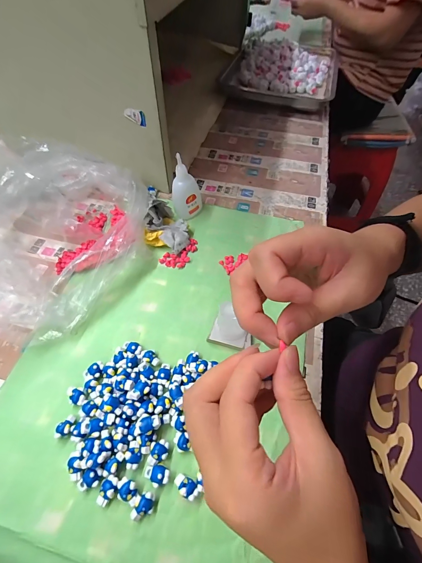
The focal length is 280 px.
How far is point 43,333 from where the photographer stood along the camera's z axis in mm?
308

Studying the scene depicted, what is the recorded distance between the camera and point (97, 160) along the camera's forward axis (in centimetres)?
42.8

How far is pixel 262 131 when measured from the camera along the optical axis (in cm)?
55.1

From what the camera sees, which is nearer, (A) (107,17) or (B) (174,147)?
(A) (107,17)

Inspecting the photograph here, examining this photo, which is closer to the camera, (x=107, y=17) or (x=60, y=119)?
(x=107, y=17)

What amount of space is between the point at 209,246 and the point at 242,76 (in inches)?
18.93

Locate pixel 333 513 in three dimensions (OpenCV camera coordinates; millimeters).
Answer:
(55, 104, 124)

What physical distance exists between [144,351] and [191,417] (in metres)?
0.168

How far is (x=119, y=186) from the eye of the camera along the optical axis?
1.332ft

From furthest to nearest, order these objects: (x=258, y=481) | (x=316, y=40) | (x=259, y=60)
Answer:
(x=316, y=40), (x=259, y=60), (x=258, y=481)

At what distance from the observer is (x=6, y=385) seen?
0.944 feet

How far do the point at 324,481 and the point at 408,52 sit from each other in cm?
92.6

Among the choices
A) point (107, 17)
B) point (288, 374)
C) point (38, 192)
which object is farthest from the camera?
point (38, 192)

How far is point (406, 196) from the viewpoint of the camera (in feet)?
4.514

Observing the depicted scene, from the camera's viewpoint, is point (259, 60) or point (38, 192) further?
point (259, 60)

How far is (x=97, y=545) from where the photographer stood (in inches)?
8.61

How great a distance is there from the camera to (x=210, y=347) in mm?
311

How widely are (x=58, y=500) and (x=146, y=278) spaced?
0.773 ft

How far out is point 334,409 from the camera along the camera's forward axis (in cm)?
29.8

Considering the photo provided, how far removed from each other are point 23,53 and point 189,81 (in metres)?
0.365

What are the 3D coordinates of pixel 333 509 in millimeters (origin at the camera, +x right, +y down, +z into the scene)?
(55, 103, 125)

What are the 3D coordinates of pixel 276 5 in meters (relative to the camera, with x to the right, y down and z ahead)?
(0.190, -0.804, 0.804)

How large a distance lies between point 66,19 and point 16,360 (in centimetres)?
38.2
